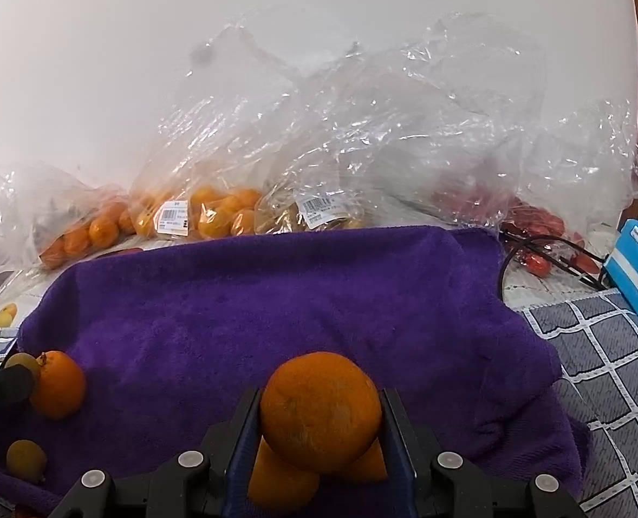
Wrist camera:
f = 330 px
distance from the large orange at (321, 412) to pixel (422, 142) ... 21.9 centimeters.
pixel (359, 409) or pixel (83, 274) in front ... Pixel (359, 409).
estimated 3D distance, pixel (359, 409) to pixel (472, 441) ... 7.9 centimeters.
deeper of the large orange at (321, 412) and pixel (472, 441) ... Pixel (472, 441).
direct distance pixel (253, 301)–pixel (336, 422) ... 15.2 centimeters.
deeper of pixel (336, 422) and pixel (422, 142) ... Pixel (422, 142).
